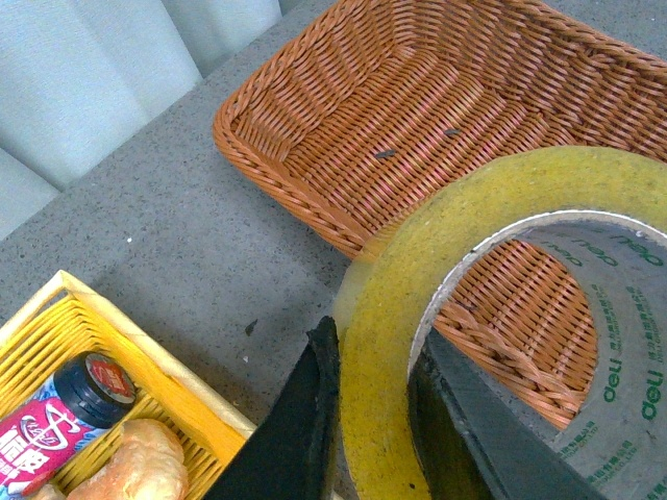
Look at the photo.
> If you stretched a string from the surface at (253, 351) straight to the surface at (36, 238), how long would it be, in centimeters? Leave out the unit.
21.3
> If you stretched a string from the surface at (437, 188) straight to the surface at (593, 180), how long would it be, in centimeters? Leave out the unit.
23.1
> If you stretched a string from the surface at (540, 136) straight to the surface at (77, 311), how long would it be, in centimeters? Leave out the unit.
35.4
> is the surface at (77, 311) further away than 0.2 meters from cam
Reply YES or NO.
YES
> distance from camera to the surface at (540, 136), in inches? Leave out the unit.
12.7
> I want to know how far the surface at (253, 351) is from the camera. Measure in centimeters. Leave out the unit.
28.8
